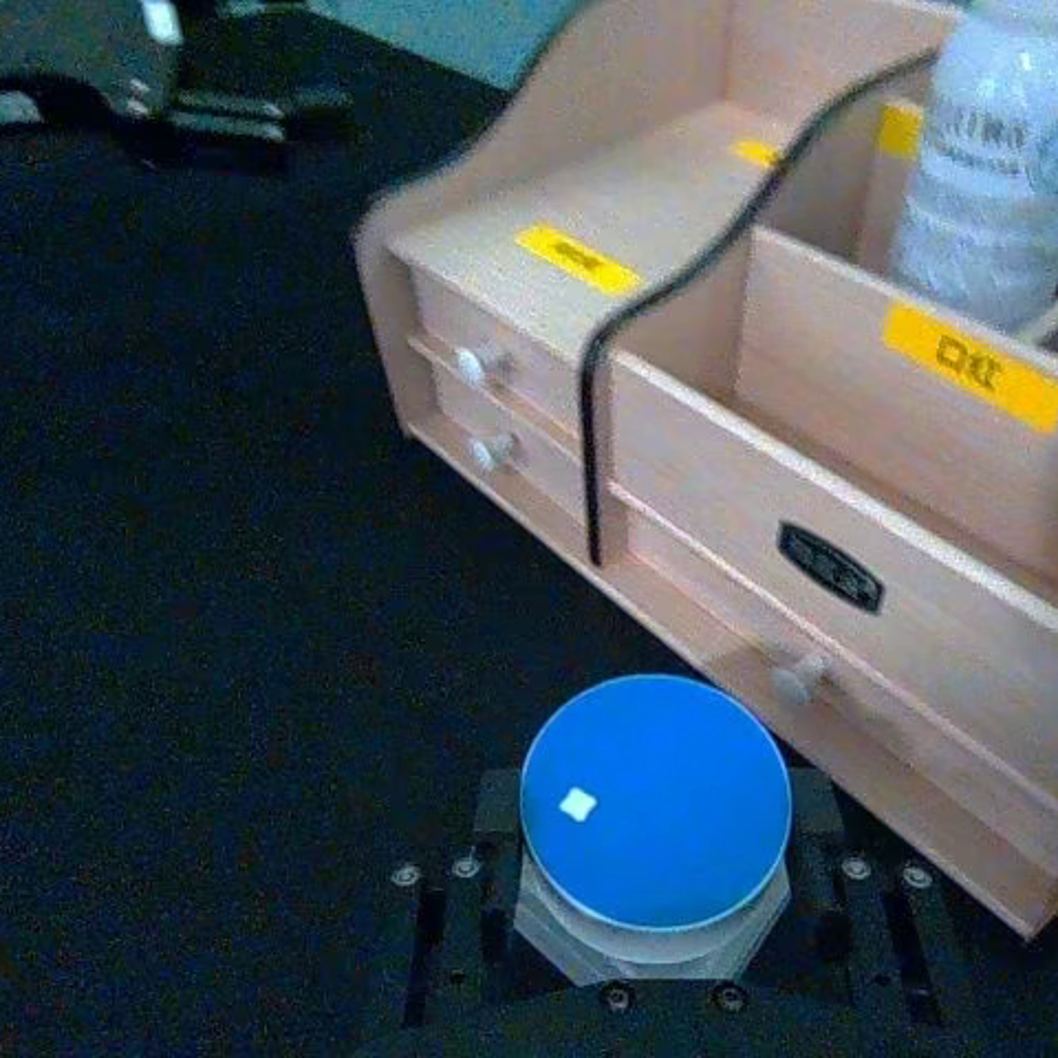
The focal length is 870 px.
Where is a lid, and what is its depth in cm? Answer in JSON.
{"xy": [655, 787], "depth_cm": 15.2}
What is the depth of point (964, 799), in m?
0.224
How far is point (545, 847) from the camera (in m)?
0.147
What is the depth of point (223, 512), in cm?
32.0
